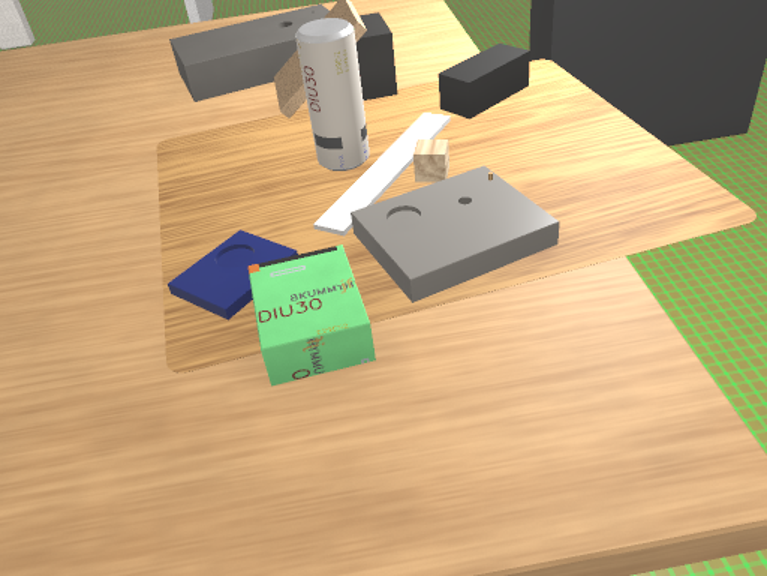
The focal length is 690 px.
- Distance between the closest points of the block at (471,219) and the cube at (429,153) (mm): 27
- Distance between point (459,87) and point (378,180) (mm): 160
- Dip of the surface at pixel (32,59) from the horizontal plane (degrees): 0
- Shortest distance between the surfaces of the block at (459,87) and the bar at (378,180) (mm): 14
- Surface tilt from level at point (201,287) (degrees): 0
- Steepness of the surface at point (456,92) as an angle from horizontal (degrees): 90
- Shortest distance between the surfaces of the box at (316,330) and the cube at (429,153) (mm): 152
